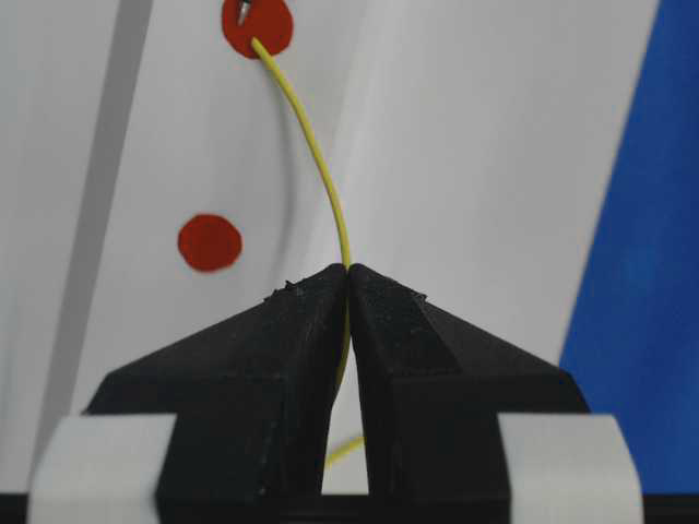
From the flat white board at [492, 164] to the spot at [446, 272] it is 3.5 cm.
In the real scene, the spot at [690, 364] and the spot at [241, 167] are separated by 15.7 cm, point to point.
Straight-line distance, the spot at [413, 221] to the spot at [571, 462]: 14.3 cm.
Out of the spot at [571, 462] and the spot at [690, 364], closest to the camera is the spot at [571, 462].
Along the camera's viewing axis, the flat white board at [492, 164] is 20.5 cm out.
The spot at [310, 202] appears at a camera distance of 18.4 cm.
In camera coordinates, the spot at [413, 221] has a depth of 20.5 cm.
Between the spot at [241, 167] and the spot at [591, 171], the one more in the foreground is the spot at [241, 167].
